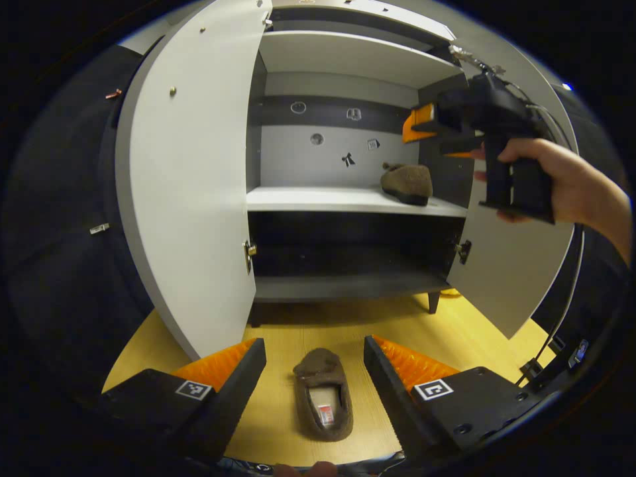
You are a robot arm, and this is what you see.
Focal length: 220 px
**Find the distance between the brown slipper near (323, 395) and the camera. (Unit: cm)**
26.1

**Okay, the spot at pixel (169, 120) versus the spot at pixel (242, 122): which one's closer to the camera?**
spot at pixel (169, 120)

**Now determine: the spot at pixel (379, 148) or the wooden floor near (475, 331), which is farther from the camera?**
spot at pixel (379, 148)

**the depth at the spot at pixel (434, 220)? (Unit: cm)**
51.3

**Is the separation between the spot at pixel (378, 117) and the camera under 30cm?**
No

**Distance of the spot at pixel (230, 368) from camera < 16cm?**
Yes

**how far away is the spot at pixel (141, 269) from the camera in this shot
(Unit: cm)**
11.2

